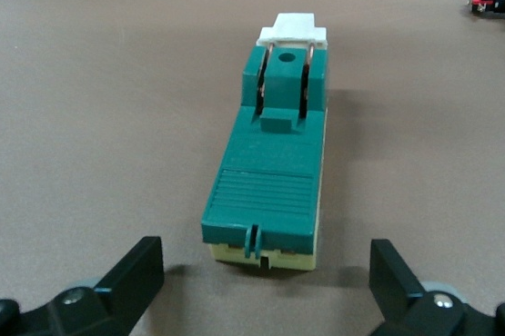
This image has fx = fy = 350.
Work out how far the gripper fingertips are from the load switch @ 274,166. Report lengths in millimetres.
46 mm
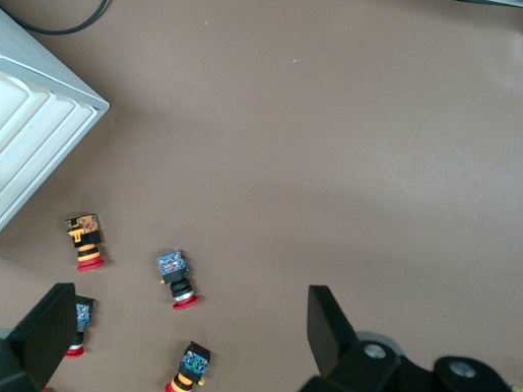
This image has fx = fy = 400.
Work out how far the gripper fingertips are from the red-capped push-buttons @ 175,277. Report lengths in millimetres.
394 mm
